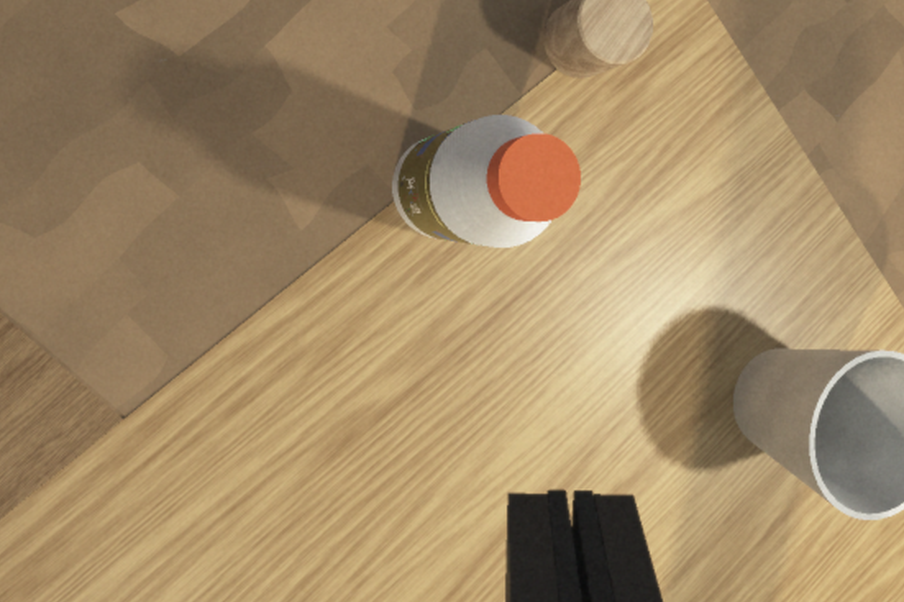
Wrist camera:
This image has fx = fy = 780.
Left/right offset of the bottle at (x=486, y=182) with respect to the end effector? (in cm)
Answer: Left 1.2 cm.
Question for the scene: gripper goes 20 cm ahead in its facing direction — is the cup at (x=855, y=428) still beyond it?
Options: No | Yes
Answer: Yes
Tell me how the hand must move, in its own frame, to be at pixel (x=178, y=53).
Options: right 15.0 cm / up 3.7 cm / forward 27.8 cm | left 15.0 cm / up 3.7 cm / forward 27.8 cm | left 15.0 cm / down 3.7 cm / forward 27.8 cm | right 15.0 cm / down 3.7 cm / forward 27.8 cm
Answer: left 15.0 cm / up 3.7 cm / forward 27.8 cm
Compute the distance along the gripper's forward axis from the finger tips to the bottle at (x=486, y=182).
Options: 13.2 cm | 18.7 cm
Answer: 18.7 cm
